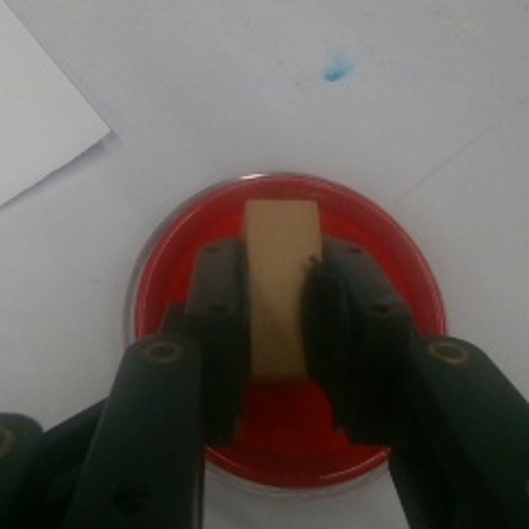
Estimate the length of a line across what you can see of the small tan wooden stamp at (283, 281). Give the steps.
Real size ≈ 3.6 cm
Endpoints: (283, 201), (283, 380)
Apparent size = 380 - 201 = 179 px
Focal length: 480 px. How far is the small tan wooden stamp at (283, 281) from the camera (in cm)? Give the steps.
Distance from the camera = focal length * real size / apparent size = 480 * 3.6 / 179 = 9.7 cm
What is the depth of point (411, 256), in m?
0.122
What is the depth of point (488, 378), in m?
0.067
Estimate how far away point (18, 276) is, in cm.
12.5
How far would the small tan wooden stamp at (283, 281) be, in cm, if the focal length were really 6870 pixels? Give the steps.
Distance from the camera = focal length * real size / apparent size = 6870 * 3.6 / 179 = 138.2 cm
